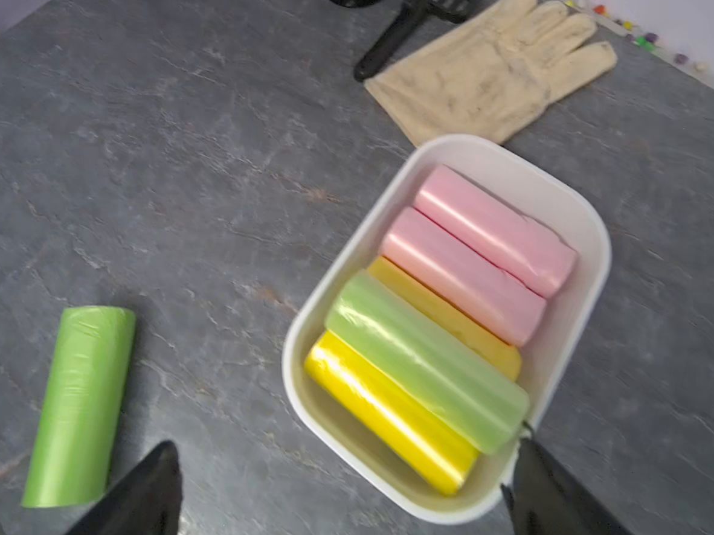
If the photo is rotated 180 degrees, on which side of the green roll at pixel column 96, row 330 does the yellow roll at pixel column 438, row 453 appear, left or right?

Left.

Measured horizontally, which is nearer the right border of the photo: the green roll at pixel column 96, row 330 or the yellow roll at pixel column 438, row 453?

The yellow roll.

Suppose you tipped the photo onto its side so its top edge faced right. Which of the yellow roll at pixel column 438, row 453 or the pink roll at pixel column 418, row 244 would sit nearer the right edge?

The pink roll.

